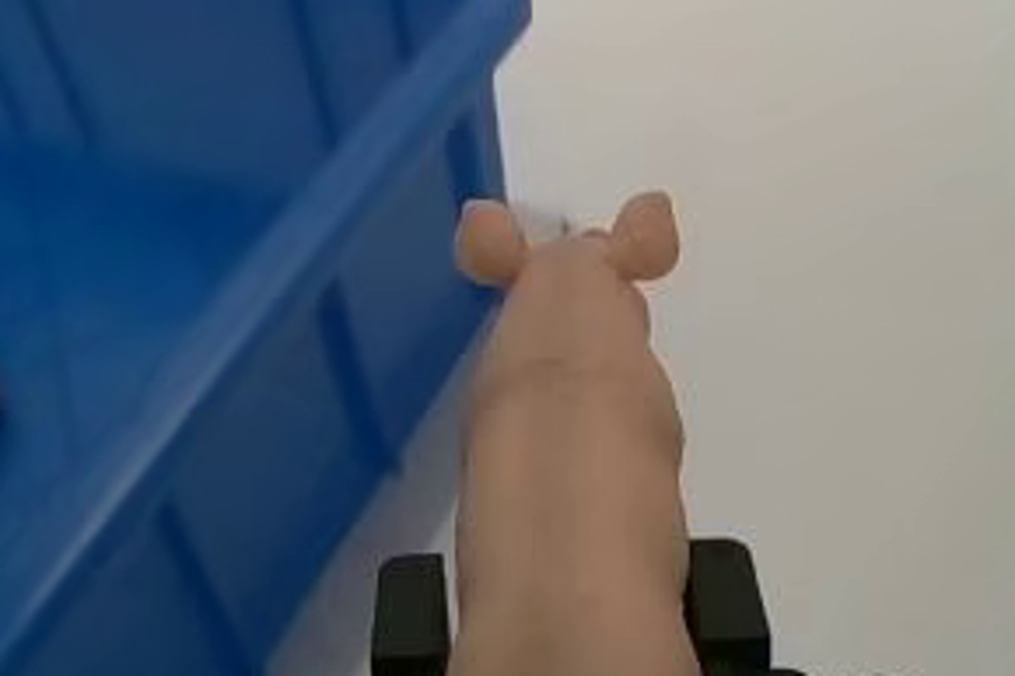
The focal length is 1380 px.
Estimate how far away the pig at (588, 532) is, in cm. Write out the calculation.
True size ≈ 2.7 cm
Edges: (456, 532), (687, 532)
Size in the image = 687 - 456 = 231 px
Depth = focal length * true size / size in the image = 1380 * 2.7 / 231 = 16.1 cm
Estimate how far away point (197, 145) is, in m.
0.32
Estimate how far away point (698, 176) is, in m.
0.32
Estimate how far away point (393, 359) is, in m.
0.25
